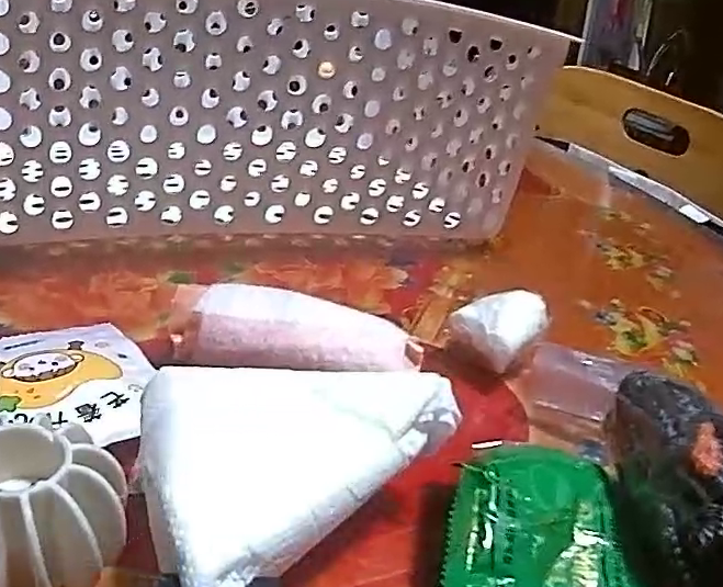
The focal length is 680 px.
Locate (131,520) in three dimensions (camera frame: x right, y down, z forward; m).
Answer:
(-0.054, 0.053, 0.146)

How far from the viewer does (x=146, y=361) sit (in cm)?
19.1

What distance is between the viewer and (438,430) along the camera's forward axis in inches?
6.24

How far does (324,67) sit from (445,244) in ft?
0.393

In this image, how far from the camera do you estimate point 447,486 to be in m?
0.184

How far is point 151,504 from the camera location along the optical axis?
0.382ft

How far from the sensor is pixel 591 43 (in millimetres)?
2546

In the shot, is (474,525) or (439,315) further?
(439,315)

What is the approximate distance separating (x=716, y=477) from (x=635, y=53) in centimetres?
286.9

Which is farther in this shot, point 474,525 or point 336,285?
point 336,285

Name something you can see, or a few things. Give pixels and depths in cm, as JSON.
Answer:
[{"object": "ribbed white ornament", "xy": [14, 526], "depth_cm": 10.2}, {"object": "folded white cloth", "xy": [286, 454], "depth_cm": 12.8}]

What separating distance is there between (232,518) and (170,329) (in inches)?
5.15

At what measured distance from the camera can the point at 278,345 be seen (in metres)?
0.191

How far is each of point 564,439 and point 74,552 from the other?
163mm

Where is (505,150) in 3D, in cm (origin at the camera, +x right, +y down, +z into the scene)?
(7.4, -7.3, 33.2)

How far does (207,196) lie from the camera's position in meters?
0.285

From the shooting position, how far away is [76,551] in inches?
4.30

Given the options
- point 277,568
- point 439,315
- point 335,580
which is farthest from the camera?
point 439,315
